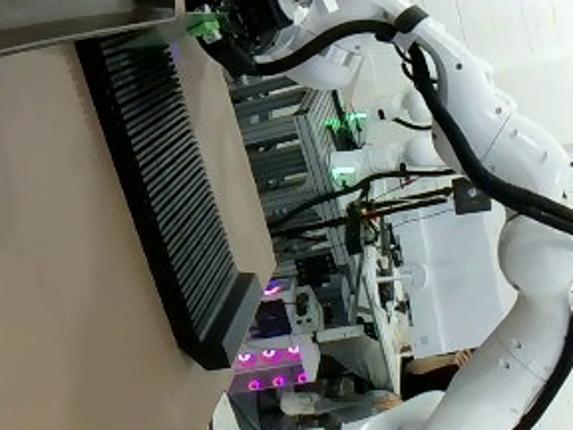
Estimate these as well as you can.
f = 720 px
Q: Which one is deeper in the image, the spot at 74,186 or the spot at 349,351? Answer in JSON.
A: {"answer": "spot at 349,351"}
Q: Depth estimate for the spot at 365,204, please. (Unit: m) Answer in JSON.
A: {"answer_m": 2.77}
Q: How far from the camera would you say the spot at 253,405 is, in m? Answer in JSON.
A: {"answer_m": 3.20}
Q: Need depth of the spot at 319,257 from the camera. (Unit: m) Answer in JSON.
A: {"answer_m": 2.78}
